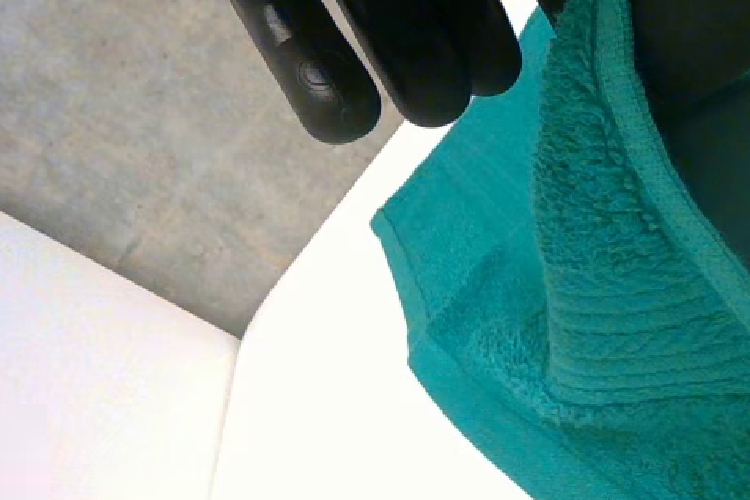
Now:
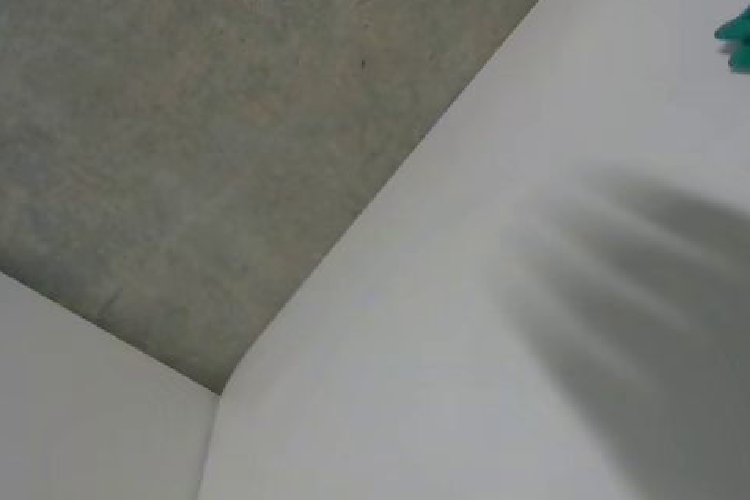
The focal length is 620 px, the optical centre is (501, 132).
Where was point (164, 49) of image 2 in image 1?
out of view
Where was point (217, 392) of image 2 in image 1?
[239, 336]
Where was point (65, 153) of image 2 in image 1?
[74, 102]
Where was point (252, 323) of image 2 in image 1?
[269, 269]
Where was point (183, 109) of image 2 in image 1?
[190, 56]
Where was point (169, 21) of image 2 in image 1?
out of view
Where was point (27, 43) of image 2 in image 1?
out of view
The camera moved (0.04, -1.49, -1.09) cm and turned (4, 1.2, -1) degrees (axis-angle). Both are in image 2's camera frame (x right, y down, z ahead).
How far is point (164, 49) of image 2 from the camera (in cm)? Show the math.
Match in image 1: out of view, so can't triangulate
Depth by eye ≈ 58.1 cm
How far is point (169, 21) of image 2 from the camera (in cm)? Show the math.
Match in image 1: out of view, so can't triangulate
Depth by eye ≈ 57.9 cm
